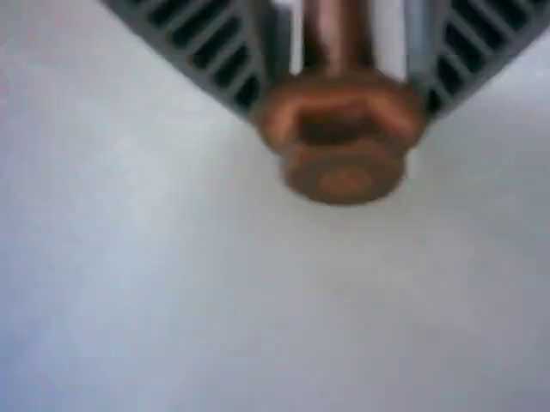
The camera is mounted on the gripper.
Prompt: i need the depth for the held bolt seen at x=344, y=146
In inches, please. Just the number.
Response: 2.7

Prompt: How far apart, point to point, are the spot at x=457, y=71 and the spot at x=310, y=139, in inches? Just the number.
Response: 1.1

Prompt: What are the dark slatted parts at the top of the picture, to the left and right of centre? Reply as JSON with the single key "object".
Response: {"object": "gripper fingers"}

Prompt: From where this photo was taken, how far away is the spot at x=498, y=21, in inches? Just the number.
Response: 2.5

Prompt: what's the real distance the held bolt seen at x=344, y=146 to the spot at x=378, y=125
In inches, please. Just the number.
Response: 0.3

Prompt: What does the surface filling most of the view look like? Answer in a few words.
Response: A plain, pale whitish-grey surface

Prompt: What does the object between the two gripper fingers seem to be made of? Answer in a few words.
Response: Copper-coloured metal

